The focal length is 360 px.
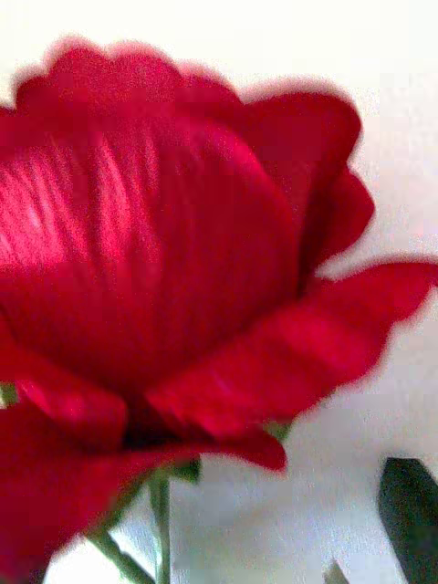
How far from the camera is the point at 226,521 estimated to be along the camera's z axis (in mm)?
107

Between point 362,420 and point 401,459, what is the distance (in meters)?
0.01

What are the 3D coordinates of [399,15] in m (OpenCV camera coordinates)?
(0.046, -0.069, 0.088)

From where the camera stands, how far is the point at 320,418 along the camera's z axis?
3.95 inches

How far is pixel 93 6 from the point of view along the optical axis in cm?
9.8

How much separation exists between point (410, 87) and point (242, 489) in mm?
118

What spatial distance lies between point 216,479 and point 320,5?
13.2cm

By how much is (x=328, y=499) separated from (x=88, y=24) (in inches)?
5.92

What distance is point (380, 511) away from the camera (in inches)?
3.89

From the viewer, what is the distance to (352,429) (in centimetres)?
9.9

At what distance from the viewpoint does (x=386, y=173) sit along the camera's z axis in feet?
0.30

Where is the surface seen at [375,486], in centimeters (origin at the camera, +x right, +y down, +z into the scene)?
(4.6, 5.5, 10.0)

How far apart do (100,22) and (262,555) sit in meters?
0.16

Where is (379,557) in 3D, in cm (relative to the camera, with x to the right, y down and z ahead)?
(4.8, 7.7, 10.2)

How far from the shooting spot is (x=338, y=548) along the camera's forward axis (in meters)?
0.10

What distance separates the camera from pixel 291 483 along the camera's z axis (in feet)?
0.34

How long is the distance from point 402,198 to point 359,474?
76mm

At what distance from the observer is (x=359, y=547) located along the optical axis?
103 millimetres
